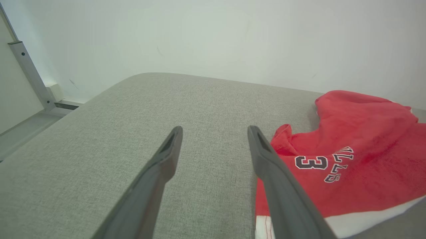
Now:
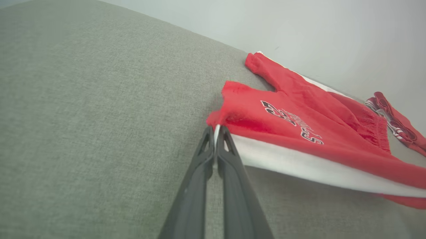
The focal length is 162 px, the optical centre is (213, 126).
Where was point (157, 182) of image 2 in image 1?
[222, 203]
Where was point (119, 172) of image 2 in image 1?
[194, 194]
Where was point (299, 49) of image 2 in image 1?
[340, 73]
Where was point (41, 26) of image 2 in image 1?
[133, 98]
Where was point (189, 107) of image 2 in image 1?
[240, 142]
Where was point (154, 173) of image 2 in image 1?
[219, 196]
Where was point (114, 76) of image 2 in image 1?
[183, 125]
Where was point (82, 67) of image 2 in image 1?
[162, 122]
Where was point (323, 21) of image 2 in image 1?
[359, 42]
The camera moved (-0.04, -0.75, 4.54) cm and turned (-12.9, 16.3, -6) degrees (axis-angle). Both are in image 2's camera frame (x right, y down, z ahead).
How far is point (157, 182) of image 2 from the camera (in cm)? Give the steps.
In image 1: (222, 203)
Lens distortion: small
Without the rotation = (222, 203) rotated by (12.9, -16.3, 6) degrees = (170, 162)
Parallax in y = 162 - 182 = -20 px
Pixels from centre = 162 - 126 = 36 px
Depth = (focal length * move down - pixels from centre * move ahead) / parallax = (162 * (-0.75) - 36 * 4.54) / (-20) = (-121.5 - 163.44) / (-20) = -284.94 / (-20) = 14.2 cm
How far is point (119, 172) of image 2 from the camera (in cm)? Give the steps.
In image 1: (194, 194)
Lens distortion: small
Without the rotation = (194, 194) rotated by (12.9, -16.3, 6) degrees = (142, 153)
Parallax in x = 142 - 119 = 23 px
Pixels from centre = 142 - 213 = -71 px
Depth = (focal length * move right - pixels from centre * move ahead) / parallax = (162 * (-0.04) - (-71) * 4.54) / 23 = (-6.48 - (-322.34)) / 23 = 315.86 / 23 = 13.7 cm
